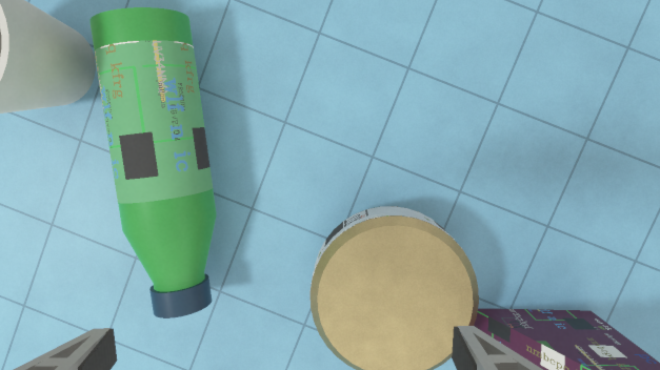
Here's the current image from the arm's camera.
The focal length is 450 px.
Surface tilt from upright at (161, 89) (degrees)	56
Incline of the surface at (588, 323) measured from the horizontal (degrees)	90
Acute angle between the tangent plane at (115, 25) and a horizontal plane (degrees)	7
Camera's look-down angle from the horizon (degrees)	82
